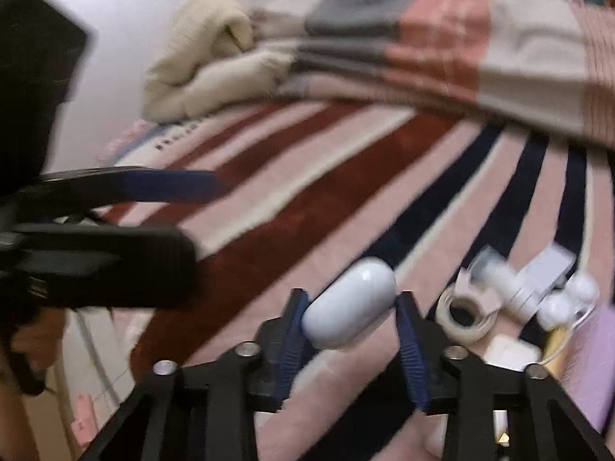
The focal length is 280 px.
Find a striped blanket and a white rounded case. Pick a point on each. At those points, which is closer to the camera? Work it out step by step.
Striped blanket: at (303, 189), depth ~ 29.2 cm
White rounded case: at (348, 310), depth ~ 10.5 cm
Comparison: 10.5 < 29.2
Answer: white rounded case
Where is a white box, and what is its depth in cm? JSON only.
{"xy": [547, 267], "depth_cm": 17.1}
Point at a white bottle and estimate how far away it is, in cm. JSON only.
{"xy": [509, 281], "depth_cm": 16.6}
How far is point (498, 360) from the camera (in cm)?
13.0
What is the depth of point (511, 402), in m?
0.06
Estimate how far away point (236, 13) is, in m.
0.46
